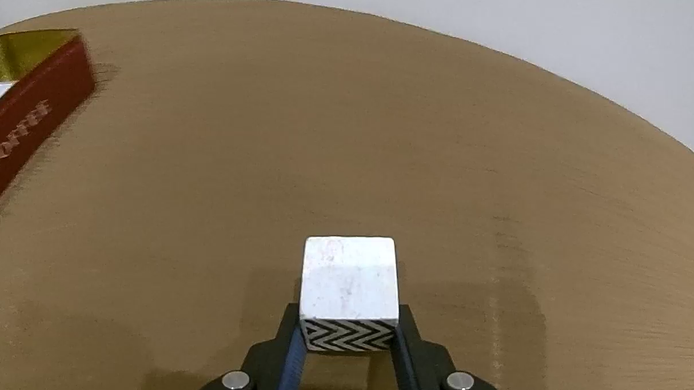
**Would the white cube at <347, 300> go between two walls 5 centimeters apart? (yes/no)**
Yes.

